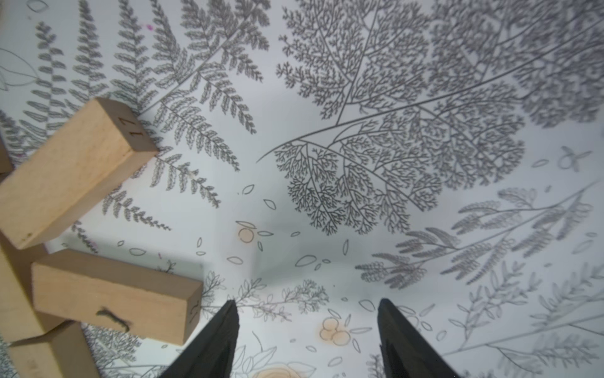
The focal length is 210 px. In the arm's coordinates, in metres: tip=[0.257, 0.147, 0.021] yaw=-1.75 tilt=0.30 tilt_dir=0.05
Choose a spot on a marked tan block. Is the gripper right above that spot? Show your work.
Marked tan block: at (82, 284)
Where the gripper would land: (308, 291)
Gap right in the image: about -0.107 m
Gap up in the image: about 0.008 m
Image right, in the arm's axes = (cos(yaw), sin(yaw)) = (cos(-1.75), sin(-1.75)) = (-0.178, -0.984)
Image up, in the arm's axes = (-sin(yaw), cos(yaw)) = (0.984, -0.178)
Move = gap right * image right + gap up * image up = -0.107 * (-0.178, -0.984) + 0.008 * (0.984, -0.178) = (0.027, 0.104) m
Goal = tip + move = (0.257, 0.147) + (0.027, 0.104) = (0.284, 0.251) m
Length of the move = sqrt(0.027^2 + 0.104^2) = 0.107 m
Lined up (within 0.02 m)? 0.107 >= 0.02, so no
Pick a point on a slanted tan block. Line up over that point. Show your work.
Slanted tan block: at (66, 347)
Where the gripper would land: (308, 291)
Gap right in the image: about -0.130 m
Gap up in the image: about -0.031 m
Image right, in the arm's axes = (cos(yaw), sin(yaw)) = (cos(-1.75), sin(-1.75)) = (-0.178, -0.984)
Image up, in the arm's axes = (-sin(yaw), cos(yaw)) = (0.984, -0.178)
Move = gap right * image right + gap up * image up = -0.130 * (-0.178, -0.984) + (-0.031) * (0.984, -0.178) = (-0.007, 0.133) m
Goal = tip + move = (0.257, 0.147) + (-0.007, 0.133) = (0.250, 0.280) m
Length of the move = sqrt((-0.007)^2 + 0.133^2) = 0.133 m
Lined up before the move (within 0.02 m)? 0.133 >= 0.02, so no
